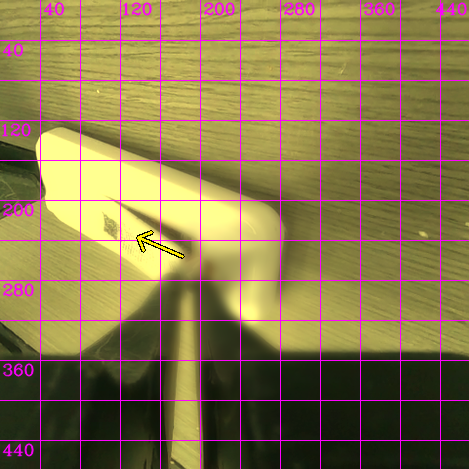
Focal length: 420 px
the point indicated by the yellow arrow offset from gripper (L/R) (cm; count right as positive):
-2
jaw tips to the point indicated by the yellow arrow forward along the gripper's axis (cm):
2
